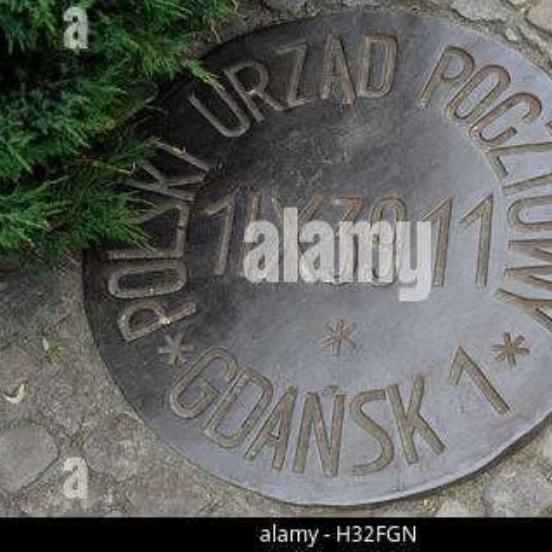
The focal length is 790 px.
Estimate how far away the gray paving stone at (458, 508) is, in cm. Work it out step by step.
Endpoints: (434, 514), (482, 514)
True size ~ 14.8 cm
Size in the image = 482 - 434 = 48 px
Distance = focal length * true size / size in the image = 790 * 14.8 / 48 = 243.6 cm
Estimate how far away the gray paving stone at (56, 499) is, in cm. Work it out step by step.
Endpoints: (19, 502), (102, 501)
True size ~ 26.4 cm
Size in the image = sqrt((102 - 19)**2 + (502 - 501)**2) = 83 px
Distance = focal length * true size / size in the image = 790 * 26.4 / 83 = 251.3 cm
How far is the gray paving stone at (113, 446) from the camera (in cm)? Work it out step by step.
Endpoints: (82, 447), (152, 447)
True size ~ 23.2 cm
Size in the image = 152 - 82 = 70 px
Distance = focal length * true size / size in the image = 790 * 23.2 / 70 = 261.8 cm
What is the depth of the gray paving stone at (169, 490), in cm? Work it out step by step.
Endpoints: (126, 494), (212, 495)
True size ~ 27.5 cm
Size in the image = sqrt((212 - 126)**2 + (495 - 494)**2) = 86 px
Distance = focal length * true size / size in the image = 790 * 27.5 / 86 = 252.6 cm
